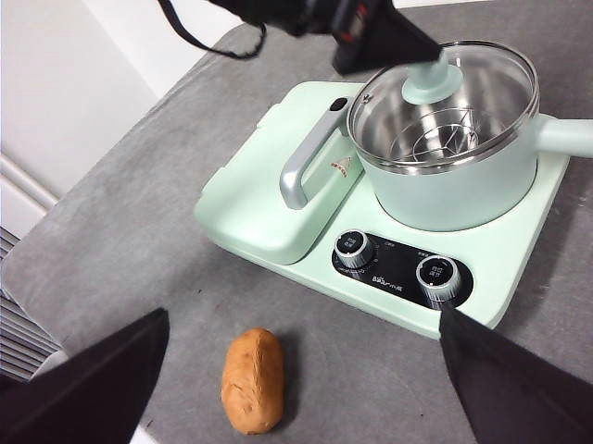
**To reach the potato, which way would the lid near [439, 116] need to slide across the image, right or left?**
left

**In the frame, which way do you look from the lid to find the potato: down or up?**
down

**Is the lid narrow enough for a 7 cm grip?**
no

